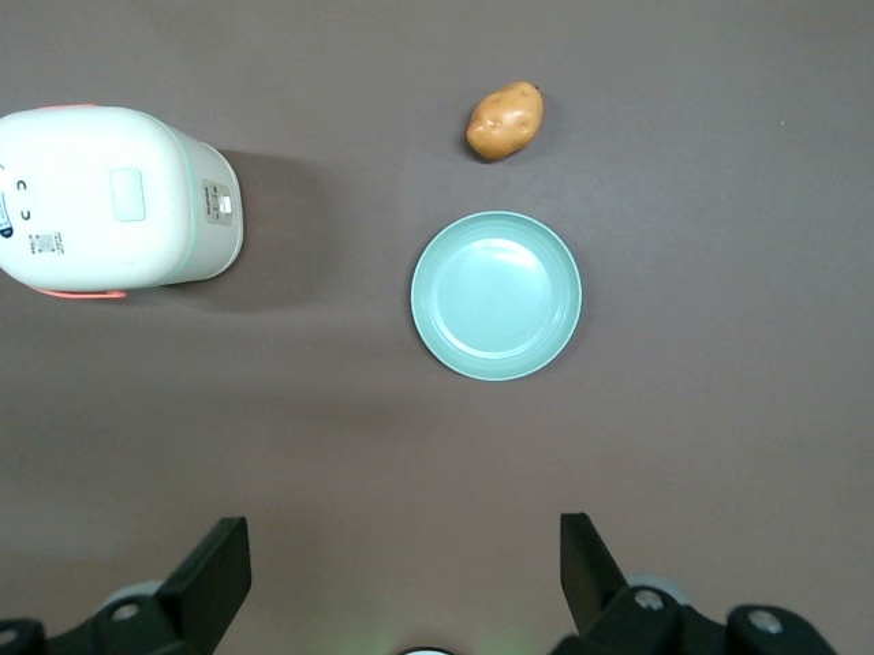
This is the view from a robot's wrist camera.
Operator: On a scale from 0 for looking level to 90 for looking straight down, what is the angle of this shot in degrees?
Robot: 82 deg
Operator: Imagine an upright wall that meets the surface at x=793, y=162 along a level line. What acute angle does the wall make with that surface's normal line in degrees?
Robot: 0 deg
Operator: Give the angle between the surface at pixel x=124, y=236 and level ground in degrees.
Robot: 11 deg
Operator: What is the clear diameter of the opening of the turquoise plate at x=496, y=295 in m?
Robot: 0.18 meters
